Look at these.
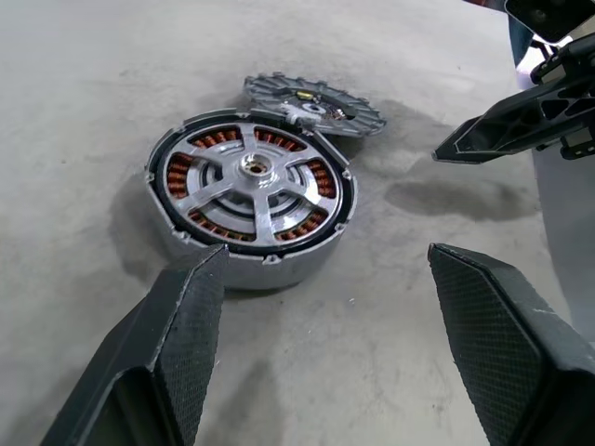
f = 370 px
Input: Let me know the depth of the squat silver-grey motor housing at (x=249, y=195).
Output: Roughly 13.9 centimetres from the viewpoint.
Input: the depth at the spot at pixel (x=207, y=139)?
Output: 15.9 centimetres from the camera.
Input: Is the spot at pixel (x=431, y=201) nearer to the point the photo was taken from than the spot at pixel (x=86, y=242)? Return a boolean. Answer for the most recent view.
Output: false
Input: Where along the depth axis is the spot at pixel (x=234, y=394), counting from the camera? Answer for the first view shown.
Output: Estimated at 12.0 centimetres.
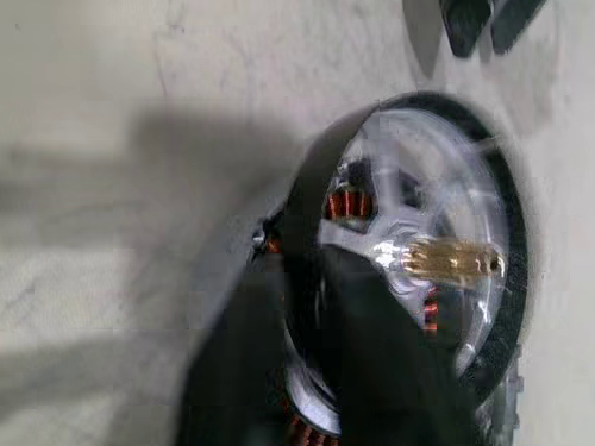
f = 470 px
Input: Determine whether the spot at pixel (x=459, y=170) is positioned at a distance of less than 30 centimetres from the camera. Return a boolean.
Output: true
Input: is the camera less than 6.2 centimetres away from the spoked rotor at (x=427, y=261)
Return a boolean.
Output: false
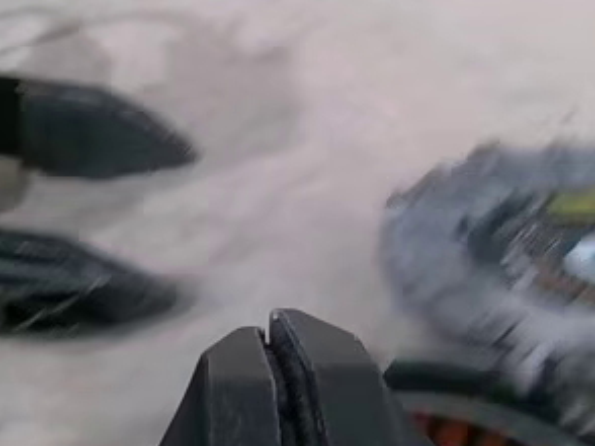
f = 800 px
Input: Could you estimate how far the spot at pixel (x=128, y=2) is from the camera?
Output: That's 31.7 centimetres.
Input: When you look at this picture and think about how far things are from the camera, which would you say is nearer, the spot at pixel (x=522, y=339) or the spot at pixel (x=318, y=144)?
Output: The spot at pixel (x=522, y=339) is closer to the camera.
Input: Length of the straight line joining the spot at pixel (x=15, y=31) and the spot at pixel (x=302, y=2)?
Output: Looks like 11.9 centimetres.
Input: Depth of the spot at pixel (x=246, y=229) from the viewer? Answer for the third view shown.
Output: Somewhere near 21.5 centimetres.
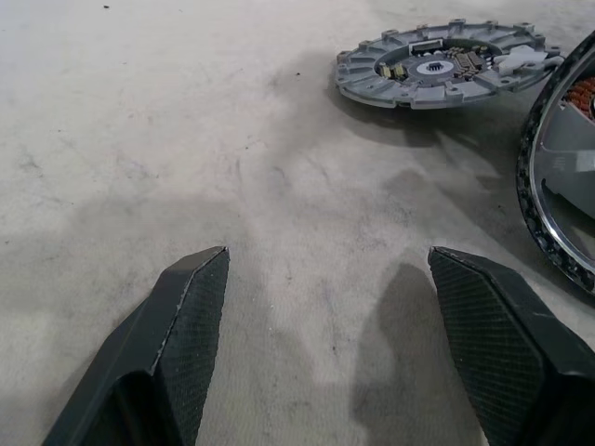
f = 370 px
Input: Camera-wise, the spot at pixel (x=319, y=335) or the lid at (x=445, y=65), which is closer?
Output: Should be the spot at pixel (x=319, y=335).
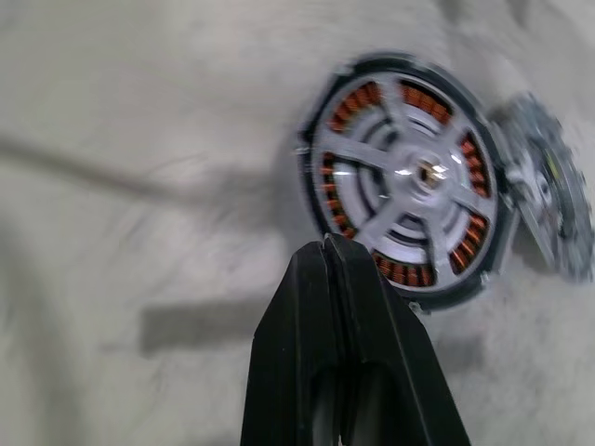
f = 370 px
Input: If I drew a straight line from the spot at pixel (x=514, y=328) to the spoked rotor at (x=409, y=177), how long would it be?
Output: Around 9.6 centimetres.
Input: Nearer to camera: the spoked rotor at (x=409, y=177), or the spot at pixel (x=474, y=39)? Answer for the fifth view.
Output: The spoked rotor at (x=409, y=177) is the nearer one.
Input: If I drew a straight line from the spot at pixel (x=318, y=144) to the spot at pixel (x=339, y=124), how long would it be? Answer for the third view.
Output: It comes to 1.0 centimetres.
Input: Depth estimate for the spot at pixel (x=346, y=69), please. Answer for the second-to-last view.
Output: Roughly 16.9 centimetres.
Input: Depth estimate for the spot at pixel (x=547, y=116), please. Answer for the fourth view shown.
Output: Close to 11.2 centimetres.
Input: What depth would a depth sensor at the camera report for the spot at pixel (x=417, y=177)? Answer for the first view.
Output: Roughly 21.6 centimetres.
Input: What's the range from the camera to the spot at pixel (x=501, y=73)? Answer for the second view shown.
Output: About 27.0 centimetres from the camera.
